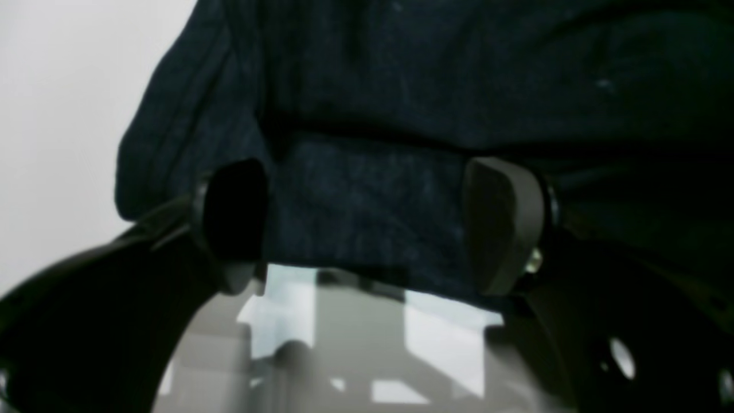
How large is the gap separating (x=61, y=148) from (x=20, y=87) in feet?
0.137

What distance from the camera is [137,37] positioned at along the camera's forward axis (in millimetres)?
140

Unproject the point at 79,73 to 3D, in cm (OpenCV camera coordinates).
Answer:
(-13.5, -6.3, 14.1)

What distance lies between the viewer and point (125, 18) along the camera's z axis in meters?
0.142

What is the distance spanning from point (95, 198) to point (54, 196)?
0.069 feet

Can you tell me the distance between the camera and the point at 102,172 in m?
0.135

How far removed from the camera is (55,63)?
0.143m

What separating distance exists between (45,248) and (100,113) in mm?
63

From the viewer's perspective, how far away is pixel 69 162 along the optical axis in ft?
0.450

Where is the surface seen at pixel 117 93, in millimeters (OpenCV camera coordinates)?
(-115, -52, 138)

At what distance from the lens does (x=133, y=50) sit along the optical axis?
0.456ft

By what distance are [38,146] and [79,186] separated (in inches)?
1.25

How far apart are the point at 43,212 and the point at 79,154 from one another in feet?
0.098

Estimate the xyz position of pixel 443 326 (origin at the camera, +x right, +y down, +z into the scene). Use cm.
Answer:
(2.5, 4.2, 11.2)

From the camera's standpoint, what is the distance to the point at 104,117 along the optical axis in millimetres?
138

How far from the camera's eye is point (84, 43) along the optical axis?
0.466ft

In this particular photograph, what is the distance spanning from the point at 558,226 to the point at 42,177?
7.97 inches

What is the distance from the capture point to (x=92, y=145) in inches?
5.40
